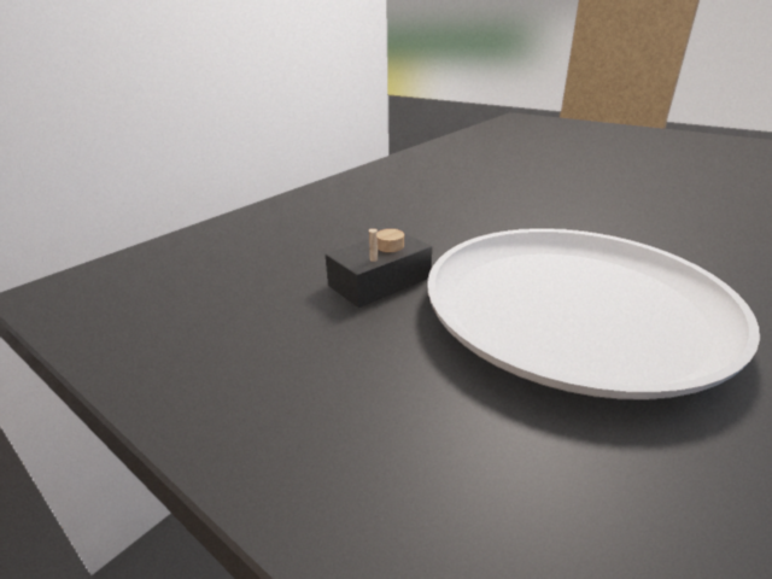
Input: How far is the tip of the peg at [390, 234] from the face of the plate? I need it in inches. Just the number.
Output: 0.3
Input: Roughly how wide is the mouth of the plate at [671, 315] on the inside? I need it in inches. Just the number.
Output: 6.9
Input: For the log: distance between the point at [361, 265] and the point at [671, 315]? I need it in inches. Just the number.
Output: 7.6
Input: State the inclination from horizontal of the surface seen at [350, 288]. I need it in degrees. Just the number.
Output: 90
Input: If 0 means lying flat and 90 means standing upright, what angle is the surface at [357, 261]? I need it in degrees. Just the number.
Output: 0
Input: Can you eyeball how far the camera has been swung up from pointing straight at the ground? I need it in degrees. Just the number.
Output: 60
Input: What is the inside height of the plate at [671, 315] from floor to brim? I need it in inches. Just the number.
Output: 0.5
